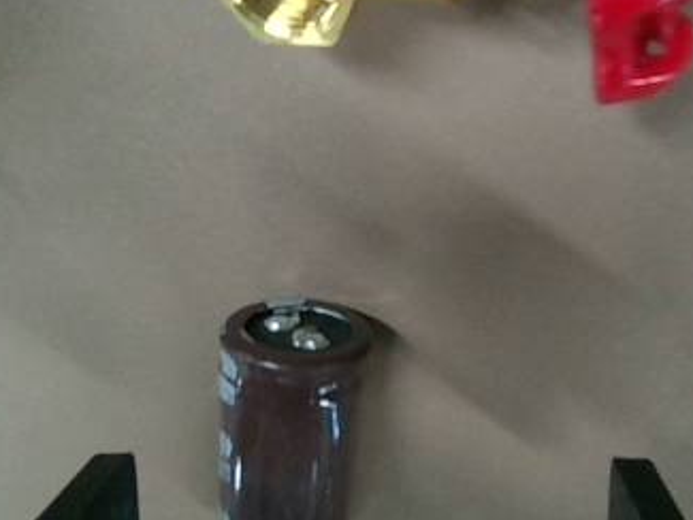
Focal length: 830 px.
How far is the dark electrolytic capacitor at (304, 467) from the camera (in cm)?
16.6
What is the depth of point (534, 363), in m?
0.169
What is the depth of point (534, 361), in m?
0.169
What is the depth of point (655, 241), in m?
0.158
